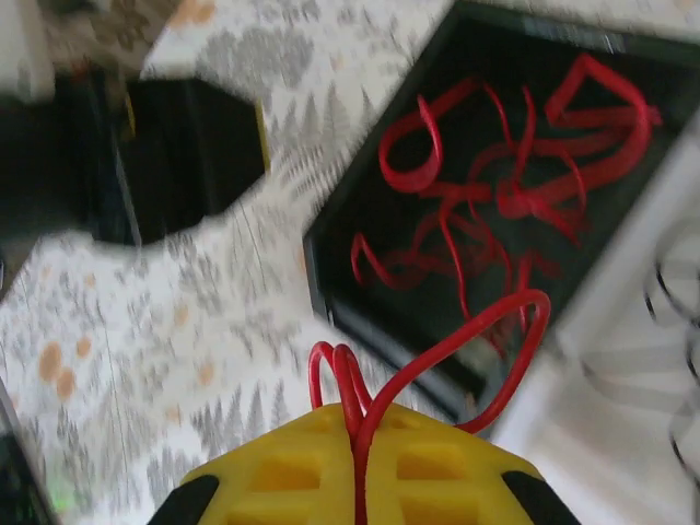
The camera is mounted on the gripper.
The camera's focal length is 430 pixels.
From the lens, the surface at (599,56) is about 17.2 centimeters away.
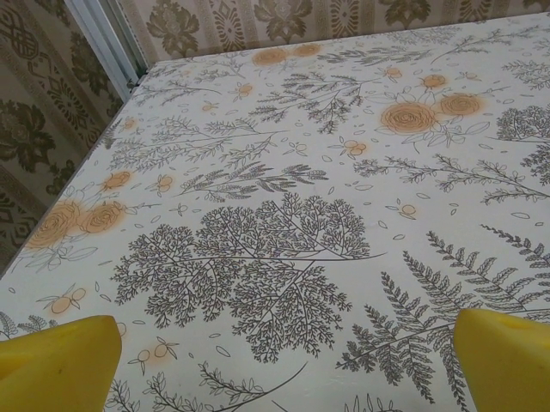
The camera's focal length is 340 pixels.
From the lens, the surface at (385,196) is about 21.0 centimeters away.
